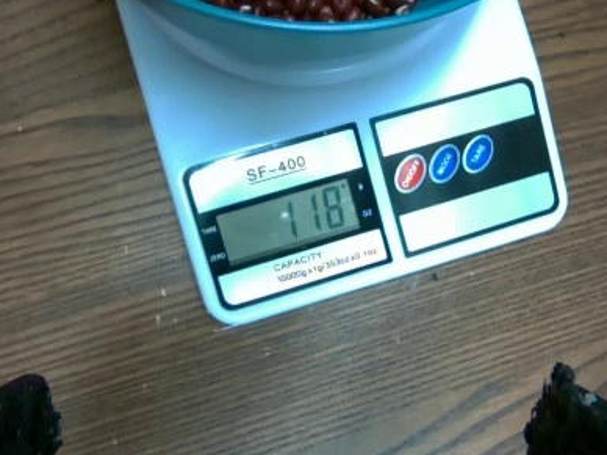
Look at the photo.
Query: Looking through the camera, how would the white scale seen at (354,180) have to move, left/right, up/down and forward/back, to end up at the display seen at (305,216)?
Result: Left 1.9cm / down 1.4cm / back 0.1cm
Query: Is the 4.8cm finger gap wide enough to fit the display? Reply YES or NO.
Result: YES
